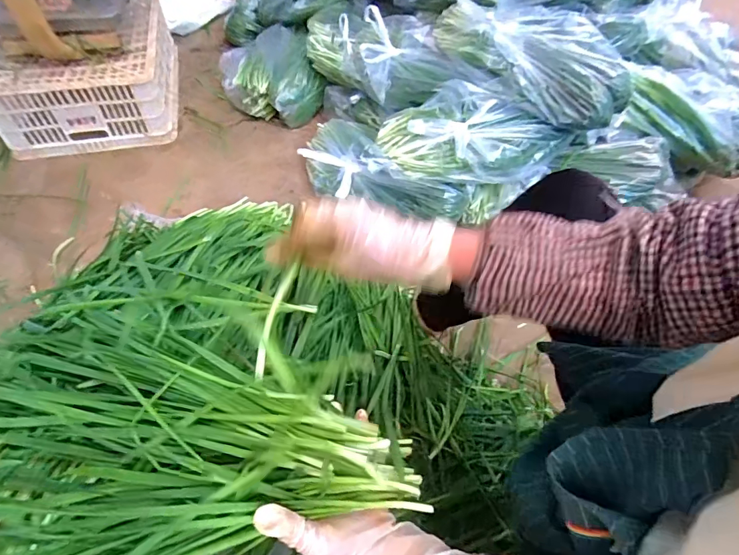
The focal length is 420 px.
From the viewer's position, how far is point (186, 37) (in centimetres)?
154.1

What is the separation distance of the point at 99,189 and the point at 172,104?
381 mm

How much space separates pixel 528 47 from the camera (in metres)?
0.938

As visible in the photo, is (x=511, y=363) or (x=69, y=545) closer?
(x=69, y=545)

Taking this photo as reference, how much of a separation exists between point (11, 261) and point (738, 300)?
1191 millimetres

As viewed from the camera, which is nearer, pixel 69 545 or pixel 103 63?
pixel 69 545

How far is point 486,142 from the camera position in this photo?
3.107ft

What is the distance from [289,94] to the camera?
121.5 centimetres

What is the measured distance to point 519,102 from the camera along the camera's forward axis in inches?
37.56

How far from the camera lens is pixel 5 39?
104.8 cm

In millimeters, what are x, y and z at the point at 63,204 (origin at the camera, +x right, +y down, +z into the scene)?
(-742, -177, 1031)

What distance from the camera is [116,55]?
3.649 ft

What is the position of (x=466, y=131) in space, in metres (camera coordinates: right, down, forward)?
(0.220, -0.330, 0.953)

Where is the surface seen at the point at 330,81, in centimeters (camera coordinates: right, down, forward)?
(-11.9, -60.7, 130.6)

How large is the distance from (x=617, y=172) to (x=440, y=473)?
2.692 ft

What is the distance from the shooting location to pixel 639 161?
98.1cm

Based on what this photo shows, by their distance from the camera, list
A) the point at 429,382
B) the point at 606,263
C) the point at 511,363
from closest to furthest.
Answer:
the point at 606,263, the point at 429,382, the point at 511,363

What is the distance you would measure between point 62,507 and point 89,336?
0.562 ft

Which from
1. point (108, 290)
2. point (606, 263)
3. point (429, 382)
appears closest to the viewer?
point (606, 263)

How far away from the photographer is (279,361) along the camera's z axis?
1.066 feet

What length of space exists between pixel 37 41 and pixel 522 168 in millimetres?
1138

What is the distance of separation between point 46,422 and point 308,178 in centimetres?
86.0

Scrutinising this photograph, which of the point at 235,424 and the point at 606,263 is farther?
the point at 235,424
